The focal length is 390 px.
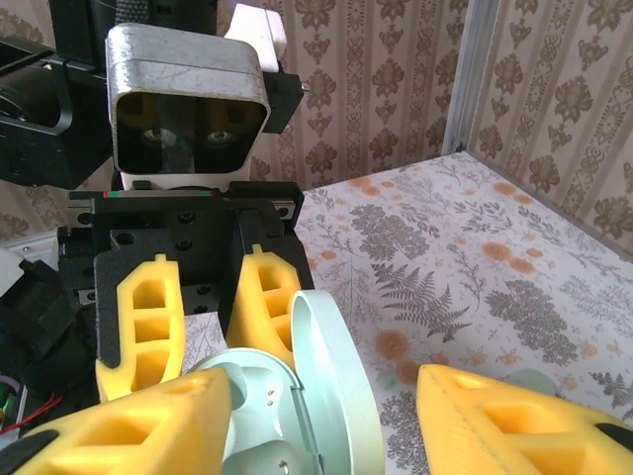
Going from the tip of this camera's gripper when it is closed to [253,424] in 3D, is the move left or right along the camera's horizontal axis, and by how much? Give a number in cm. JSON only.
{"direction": "left", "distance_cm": 2.1}

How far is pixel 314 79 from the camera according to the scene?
68.5 cm

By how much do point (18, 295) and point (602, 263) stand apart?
712 millimetres

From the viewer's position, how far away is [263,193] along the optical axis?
0.575 ft

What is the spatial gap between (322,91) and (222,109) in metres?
0.639

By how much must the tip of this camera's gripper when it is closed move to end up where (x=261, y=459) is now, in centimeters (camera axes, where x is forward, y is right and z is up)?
(1.2, -1.7, -2.6)

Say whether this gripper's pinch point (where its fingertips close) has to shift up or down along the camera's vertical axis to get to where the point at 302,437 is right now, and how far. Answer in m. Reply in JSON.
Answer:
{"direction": "down", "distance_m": 0.022}

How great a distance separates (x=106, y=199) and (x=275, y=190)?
0.227 ft

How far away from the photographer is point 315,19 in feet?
2.051

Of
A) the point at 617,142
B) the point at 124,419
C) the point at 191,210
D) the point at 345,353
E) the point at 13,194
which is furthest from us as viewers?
the point at 13,194

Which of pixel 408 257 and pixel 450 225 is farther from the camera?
pixel 450 225

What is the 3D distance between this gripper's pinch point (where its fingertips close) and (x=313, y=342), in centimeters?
3.2

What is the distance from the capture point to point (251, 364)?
122 millimetres

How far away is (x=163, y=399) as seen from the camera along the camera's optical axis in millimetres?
74

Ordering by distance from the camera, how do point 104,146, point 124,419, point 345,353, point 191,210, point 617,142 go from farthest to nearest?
1. point 617,142
2. point 104,146
3. point 191,210
4. point 345,353
5. point 124,419

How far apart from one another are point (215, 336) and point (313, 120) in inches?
17.39

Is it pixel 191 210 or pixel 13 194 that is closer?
pixel 191 210

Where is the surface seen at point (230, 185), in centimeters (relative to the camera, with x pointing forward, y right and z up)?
(17.1, -3.9, 2.3)

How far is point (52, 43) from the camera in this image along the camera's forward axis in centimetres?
50.7

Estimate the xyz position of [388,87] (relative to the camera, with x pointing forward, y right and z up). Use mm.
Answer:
(747, 134, 290)

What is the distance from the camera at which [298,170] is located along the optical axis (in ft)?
2.568

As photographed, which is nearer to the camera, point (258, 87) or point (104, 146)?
point (258, 87)

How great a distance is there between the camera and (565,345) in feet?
1.477

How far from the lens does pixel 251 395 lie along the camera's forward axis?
0.119m

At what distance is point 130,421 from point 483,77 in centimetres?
86.8

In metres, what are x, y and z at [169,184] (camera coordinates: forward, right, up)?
(0.160, -0.062, 0.022)

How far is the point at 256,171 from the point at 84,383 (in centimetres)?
45.7
